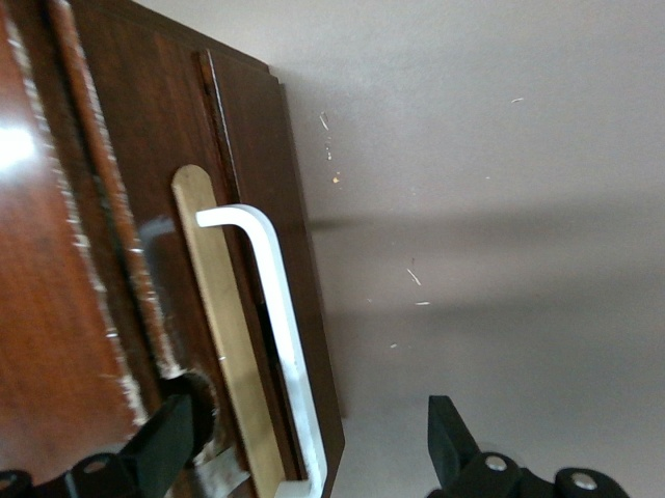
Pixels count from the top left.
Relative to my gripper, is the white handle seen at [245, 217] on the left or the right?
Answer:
left
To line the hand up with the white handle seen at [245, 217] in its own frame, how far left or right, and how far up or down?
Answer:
left by 2.9 centimetres, then up by 7.7 centimetres
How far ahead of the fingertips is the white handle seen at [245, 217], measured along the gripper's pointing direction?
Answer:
2.0 centimetres
